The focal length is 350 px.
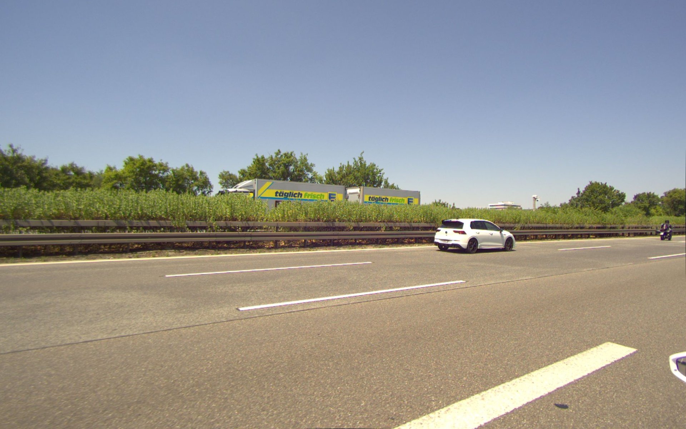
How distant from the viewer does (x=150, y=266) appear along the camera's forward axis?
29.6 feet

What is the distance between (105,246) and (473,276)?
11.6m

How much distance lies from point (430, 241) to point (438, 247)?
56cm

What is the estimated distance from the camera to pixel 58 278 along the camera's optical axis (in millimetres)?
7320

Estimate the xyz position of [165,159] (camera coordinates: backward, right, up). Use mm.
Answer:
(-32584, -16713, 5148)

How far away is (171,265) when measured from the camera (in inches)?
370

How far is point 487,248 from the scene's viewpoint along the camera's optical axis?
620 inches

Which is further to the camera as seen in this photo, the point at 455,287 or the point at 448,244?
the point at 448,244

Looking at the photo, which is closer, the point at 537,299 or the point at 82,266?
the point at 537,299

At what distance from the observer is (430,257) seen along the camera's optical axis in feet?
40.2

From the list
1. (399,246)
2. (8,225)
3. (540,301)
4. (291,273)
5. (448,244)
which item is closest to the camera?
(540,301)

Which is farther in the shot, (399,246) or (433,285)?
(399,246)

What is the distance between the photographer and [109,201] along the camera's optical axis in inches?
454

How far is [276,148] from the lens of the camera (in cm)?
3887

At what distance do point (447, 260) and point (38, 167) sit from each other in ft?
104

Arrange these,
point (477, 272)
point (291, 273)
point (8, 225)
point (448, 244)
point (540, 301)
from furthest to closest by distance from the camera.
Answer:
1. point (448, 244)
2. point (8, 225)
3. point (477, 272)
4. point (291, 273)
5. point (540, 301)

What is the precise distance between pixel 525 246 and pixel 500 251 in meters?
3.63

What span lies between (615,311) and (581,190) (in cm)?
8364

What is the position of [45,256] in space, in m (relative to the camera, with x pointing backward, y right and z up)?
(-10.25, -8.73, -1.09)

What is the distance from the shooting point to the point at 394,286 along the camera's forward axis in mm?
7248

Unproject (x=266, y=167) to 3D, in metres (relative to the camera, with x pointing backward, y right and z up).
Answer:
(-37.35, -8.39, 5.11)

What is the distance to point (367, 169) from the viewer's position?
45.9 m

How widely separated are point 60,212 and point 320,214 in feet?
29.9
